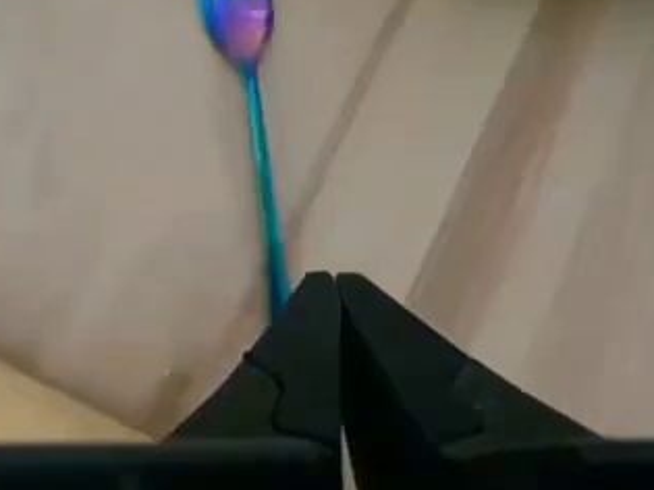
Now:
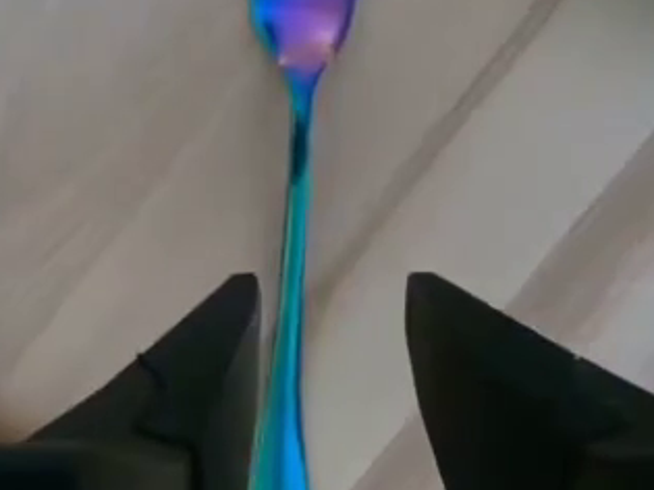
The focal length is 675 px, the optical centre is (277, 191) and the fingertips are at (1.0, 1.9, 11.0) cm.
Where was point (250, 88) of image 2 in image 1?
[209, 91]
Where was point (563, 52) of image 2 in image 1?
[419, 45]
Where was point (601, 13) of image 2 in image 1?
[437, 18]
